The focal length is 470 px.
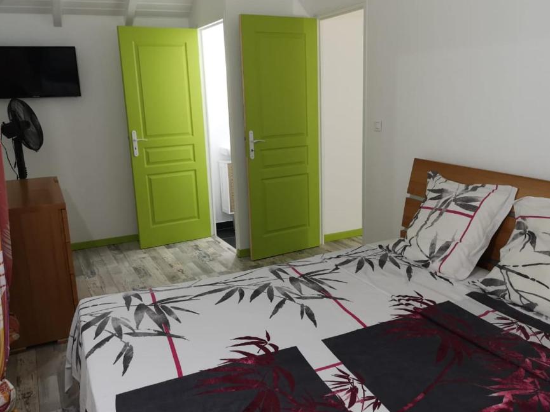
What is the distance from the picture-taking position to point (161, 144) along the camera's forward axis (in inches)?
178

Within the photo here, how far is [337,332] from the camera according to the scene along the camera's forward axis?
70.6 inches

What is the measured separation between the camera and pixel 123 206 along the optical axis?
4802mm

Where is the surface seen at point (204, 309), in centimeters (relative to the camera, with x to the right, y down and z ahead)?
(-30, 44, 201)

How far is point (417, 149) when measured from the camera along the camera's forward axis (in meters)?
3.07

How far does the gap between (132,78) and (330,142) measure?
187 cm

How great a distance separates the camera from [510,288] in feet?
6.35

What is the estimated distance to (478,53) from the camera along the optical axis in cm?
255

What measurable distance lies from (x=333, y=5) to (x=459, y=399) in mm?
3228

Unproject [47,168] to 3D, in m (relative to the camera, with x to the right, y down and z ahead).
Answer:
(-2.10, -0.34, 4.43)

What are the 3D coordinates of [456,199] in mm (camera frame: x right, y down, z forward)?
(913, -34, 2365)

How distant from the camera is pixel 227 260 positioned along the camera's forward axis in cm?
425

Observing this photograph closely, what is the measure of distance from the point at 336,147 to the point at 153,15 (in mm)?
2155

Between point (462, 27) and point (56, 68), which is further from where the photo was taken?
point (56, 68)

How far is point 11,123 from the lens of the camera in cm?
357

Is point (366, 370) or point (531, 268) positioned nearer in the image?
point (366, 370)

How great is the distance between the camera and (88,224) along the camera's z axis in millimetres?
4678

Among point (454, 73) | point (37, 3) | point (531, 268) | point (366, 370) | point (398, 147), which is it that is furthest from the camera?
point (37, 3)

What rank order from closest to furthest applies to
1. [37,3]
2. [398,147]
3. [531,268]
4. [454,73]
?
[531,268] < [454,73] < [398,147] < [37,3]

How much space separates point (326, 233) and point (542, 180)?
98.9 inches

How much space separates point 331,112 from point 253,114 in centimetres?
81

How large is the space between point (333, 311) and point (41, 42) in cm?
374

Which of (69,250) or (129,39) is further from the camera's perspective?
(129,39)
